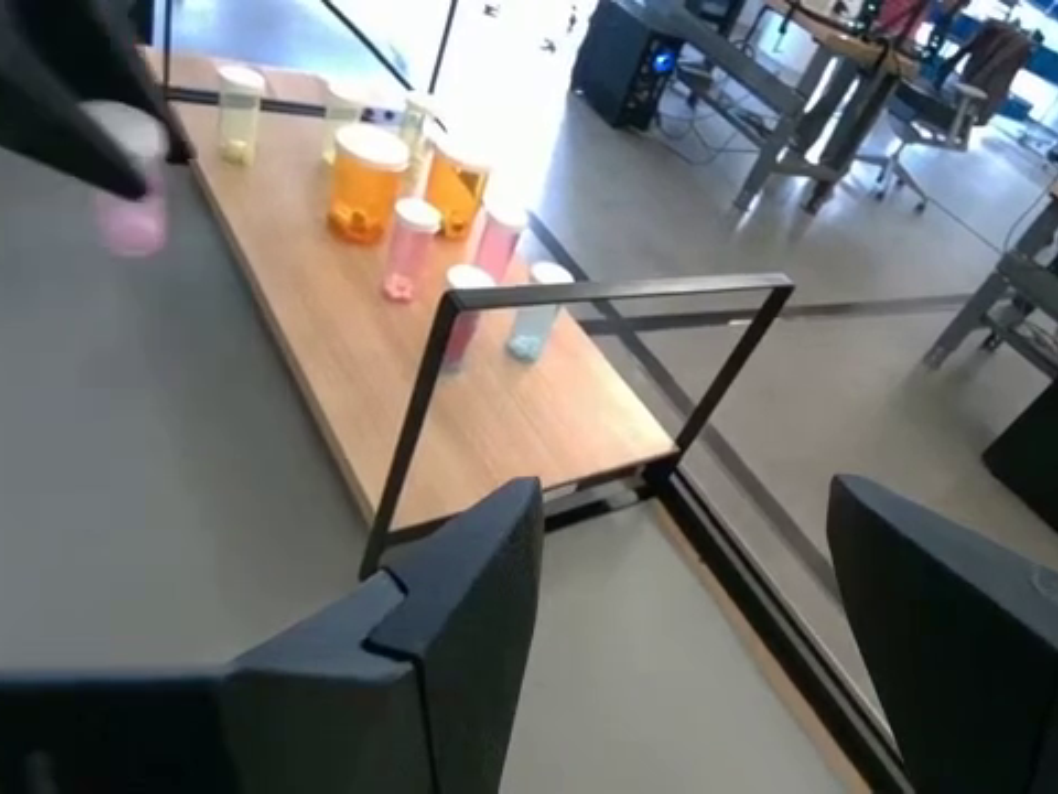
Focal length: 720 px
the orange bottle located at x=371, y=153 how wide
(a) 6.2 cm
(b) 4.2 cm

b

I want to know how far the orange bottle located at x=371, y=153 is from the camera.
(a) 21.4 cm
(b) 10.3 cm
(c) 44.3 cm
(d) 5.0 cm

c

